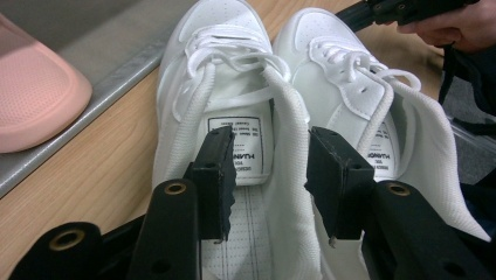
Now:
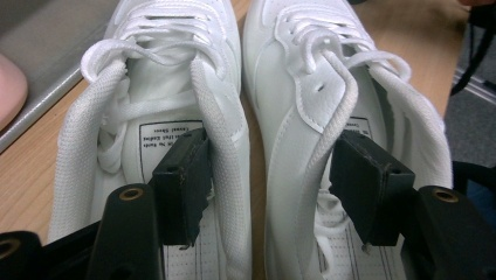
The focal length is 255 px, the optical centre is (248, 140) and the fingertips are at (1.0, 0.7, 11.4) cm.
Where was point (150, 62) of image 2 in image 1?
[221, 69]
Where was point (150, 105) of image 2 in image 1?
[221, 102]
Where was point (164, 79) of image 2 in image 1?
[226, 84]
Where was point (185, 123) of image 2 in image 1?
[245, 118]
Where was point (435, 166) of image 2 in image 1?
[445, 151]
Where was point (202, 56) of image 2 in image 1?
[270, 65]
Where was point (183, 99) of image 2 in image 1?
[247, 99]
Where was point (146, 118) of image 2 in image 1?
[215, 113]
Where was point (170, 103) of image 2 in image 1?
[237, 101]
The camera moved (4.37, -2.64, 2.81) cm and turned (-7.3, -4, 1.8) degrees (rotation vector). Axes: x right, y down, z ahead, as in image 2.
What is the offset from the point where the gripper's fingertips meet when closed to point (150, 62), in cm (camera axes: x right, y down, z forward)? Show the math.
Same point in image 1: (221, 69)
Lens distortion: small
With the camera's turn undone = (221, 69) rotated by (7.3, 4, -1.8) degrees = (235, 34)
Disparity in x = 235 - 150 = 85 px
Pixels from centre = 235 - 248 = -13 px
Depth = (focal length · move right - pixels from centre · move ahead) / disparity = (255 · 4.37 - (-13) · 2.81) / 85 = (1114.35 - (-36.53)) / 85 = 1150.88 / 85 = 13.5 cm
Right of the camera = (x - centre x) · depth / focal length = (150 - 248) · 13.5 / 255 = -5.2 cm
Down from the camera = (y - centre y) · depth / focal length = (62 - 140) · 13.5 / 255 = -4.1 cm
Offset = (right, down, depth) - fingertips = (-5.2, -4.1, 13.5) - (1.0, 0.7, 11.4) = (-6.2, -4.8, 2.1) cm
Between the fingers? no
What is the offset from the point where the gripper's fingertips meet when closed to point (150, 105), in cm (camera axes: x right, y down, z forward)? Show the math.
Same point in image 1: (221, 102)
Lens distortion: small
With the camera's turn undone = (221, 102) rotated by (7.3, 4, -1.8) degrees = (237, 69)
Disparity in x = 237 - 150 = 87 px
Pixels from centre = 237 - 248 = -11 px
Depth = (focal length · move right - pixels from centre · move ahead) / disparity = (255 · 4.37 - (-11) · 2.81) / 87 = (1114.35 - (-30.91)) / 87 = 1145.26 / 87 = 13.2 cm
Right of the camera = (x - centre x) · depth / focal length = (150 - 248) · 13.2 / 255 = -5.1 cm
Down from the camera = (y - centre y) · depth / focal length = (105 - 140) · 13.2 / 255 = -1.8 cm
Offset = (right, down, depth) - fingertips = (-5.1, -1.8, 13.2) - (1.0, 0.7, 11.4) = (-6.1, -2.5, 1.8) cm
Between the fingers? no
